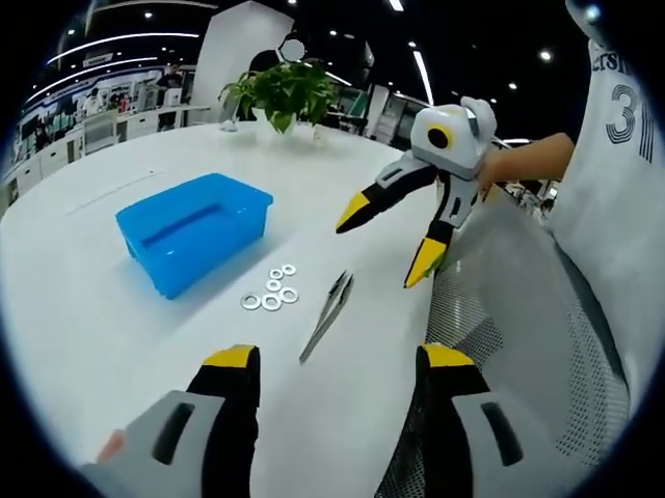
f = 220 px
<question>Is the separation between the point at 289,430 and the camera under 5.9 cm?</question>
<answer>nope</answer>
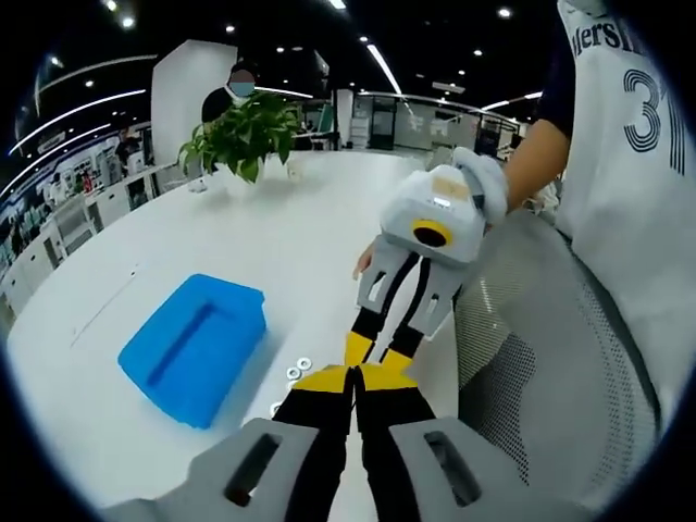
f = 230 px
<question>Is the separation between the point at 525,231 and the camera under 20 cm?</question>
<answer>nope</answer>
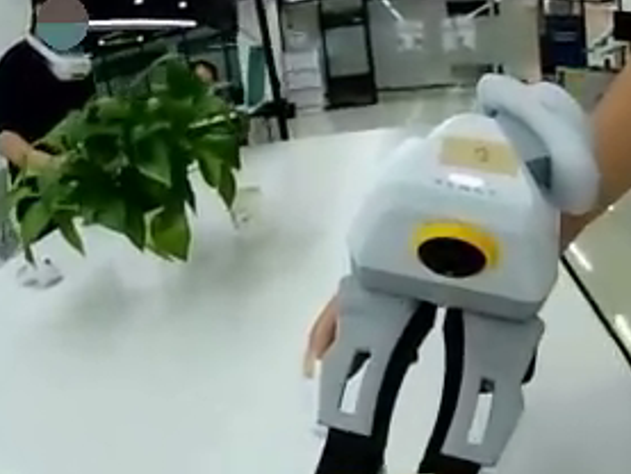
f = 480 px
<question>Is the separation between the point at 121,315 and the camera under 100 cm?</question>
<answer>yep</answer>
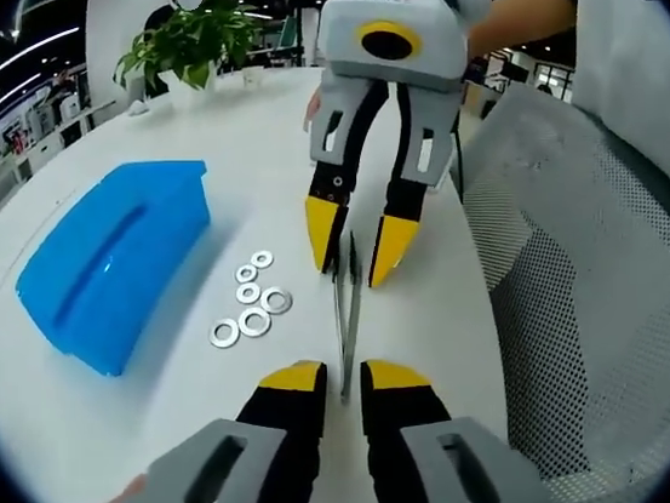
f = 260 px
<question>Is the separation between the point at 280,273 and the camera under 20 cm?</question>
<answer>yep</answer>
